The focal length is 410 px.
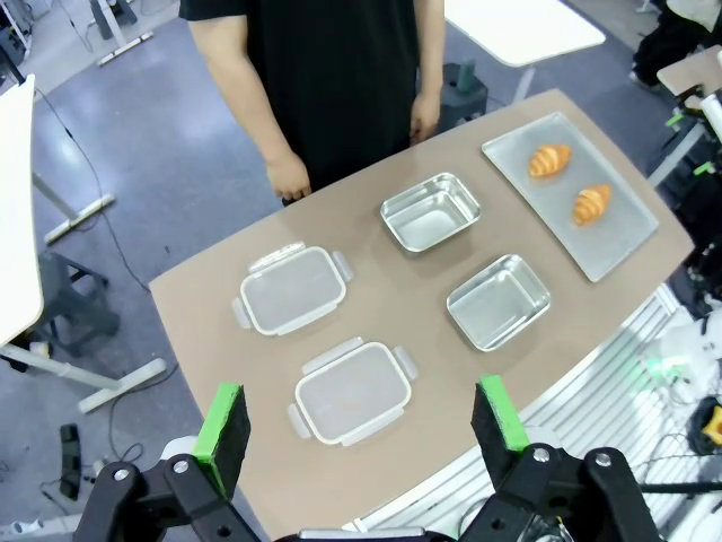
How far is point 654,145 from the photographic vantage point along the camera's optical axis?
2.07 metres

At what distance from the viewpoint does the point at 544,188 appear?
2.872 ft

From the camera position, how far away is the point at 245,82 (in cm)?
64.2

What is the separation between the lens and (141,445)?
147.5 centimetres

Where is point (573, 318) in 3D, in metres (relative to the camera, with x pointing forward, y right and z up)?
(0.757, 0.435, -0.085)

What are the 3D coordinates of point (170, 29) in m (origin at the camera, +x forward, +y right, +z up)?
(2.516, -1.465, 1.907)

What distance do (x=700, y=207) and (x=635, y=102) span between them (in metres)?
1.00

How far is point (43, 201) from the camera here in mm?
1926

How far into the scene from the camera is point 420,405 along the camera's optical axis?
2.291ft

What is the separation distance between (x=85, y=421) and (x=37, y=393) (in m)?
0.36

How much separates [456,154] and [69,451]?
1.95 m

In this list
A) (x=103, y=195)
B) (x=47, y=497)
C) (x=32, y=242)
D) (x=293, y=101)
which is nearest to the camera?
(x=293, y=101)

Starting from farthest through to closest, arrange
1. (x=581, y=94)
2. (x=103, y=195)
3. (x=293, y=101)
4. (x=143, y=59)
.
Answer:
(x=143, y=59)
(x=581, y=94)
(x=103, y=195)
(x=293, y=101)

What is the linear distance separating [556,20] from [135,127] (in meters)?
2.27

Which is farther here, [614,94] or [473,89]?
[614,94]

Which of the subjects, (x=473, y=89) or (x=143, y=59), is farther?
(x=143, y=59)

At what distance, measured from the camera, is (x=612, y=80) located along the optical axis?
7.516ft

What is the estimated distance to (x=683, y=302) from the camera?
167.8 centimetres

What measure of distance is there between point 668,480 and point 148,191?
2435mm

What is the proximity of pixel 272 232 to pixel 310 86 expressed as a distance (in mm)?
303

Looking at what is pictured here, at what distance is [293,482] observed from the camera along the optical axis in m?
0.64

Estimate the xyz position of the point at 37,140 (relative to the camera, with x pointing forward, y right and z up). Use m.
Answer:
(2.100, -2.252, 0.951)

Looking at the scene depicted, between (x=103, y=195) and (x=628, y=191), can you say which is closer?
(x=628, y=191)
